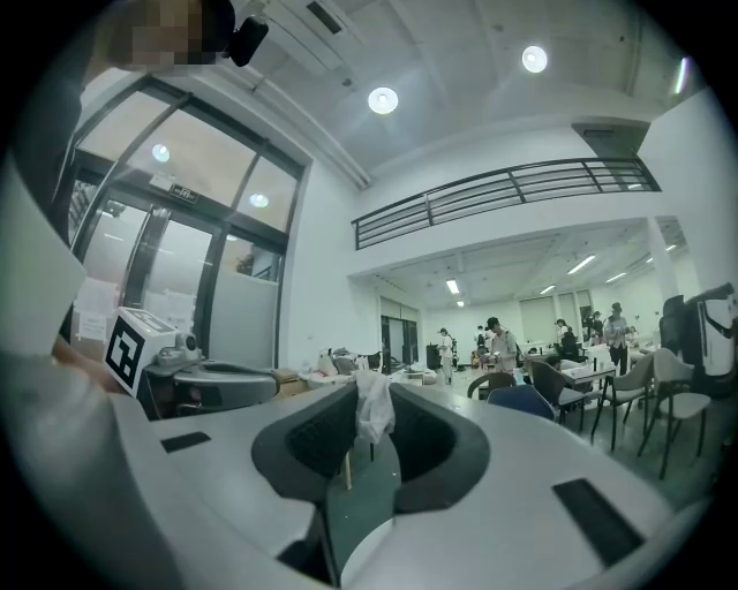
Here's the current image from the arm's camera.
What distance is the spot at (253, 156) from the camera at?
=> Roughly 2410 mm.
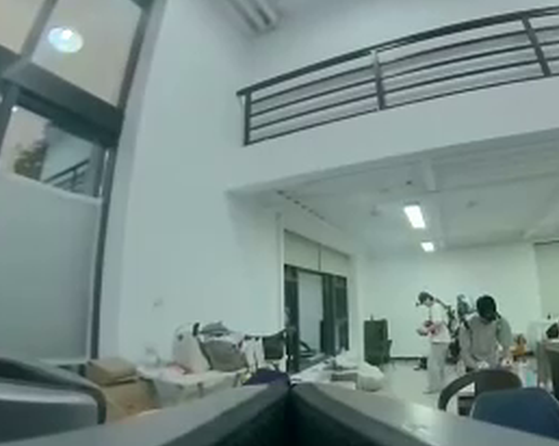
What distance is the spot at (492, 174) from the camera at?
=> Roughly 3771 mm.
